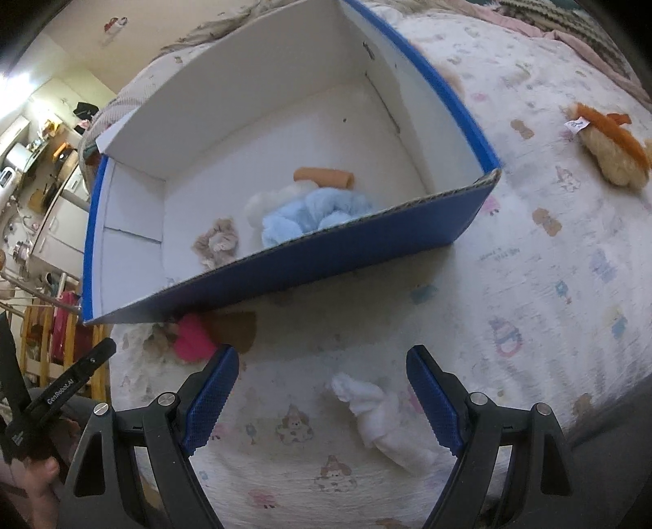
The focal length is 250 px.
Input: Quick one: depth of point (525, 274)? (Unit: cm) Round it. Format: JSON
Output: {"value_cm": 14}
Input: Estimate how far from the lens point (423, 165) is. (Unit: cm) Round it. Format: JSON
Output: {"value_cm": 17}
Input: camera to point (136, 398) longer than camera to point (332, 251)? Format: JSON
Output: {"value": true}
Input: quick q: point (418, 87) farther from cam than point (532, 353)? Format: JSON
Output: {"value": false}
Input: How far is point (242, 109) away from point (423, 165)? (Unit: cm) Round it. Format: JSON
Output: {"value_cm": 22}
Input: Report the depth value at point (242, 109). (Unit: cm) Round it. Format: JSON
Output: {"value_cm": 23}
